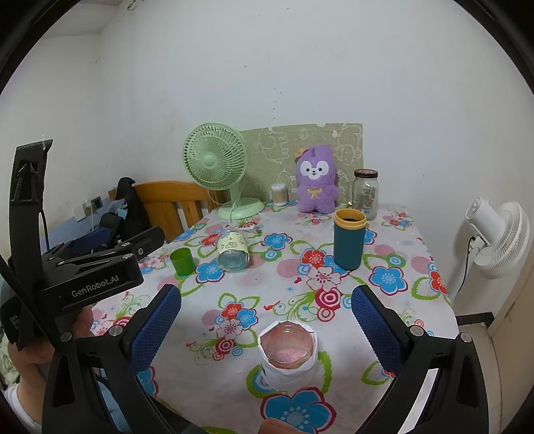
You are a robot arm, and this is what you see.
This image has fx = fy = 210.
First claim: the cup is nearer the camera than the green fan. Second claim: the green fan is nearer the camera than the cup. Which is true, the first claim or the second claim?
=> the first claim
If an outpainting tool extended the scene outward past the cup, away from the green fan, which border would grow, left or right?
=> right
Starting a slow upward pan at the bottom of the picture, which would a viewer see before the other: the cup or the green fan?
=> the cup
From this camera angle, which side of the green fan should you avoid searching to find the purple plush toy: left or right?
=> left
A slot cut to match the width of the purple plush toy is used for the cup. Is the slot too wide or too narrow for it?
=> too wide
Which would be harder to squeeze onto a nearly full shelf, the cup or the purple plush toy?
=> the purple plush toy
